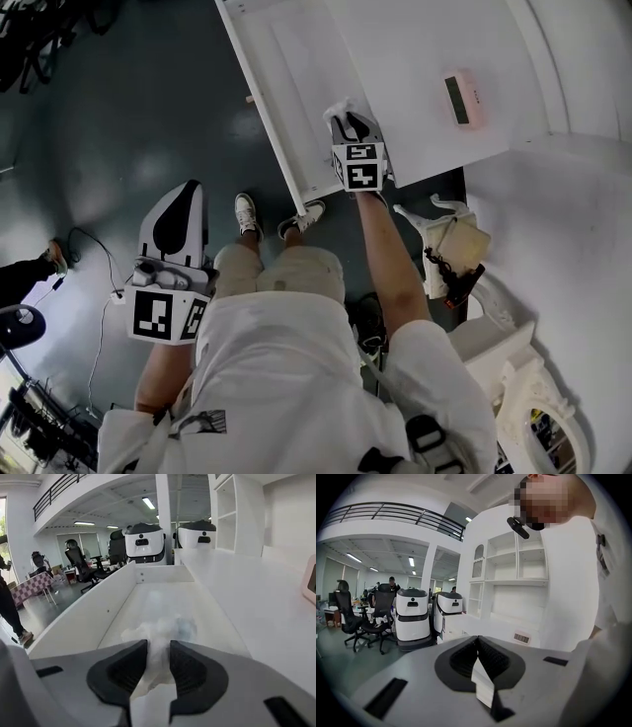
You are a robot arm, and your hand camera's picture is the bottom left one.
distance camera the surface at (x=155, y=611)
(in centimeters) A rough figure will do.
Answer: 29 centimeters.
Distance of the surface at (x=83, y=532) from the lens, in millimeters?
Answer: 3982 millimeters.
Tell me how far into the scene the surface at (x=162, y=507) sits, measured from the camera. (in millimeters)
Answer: 1366 millimeters.
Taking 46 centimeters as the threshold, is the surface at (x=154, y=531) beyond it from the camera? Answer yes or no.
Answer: Yes.
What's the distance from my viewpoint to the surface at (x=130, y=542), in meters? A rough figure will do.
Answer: 1.13 meters.
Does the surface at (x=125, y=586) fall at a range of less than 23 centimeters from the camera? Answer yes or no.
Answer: No.
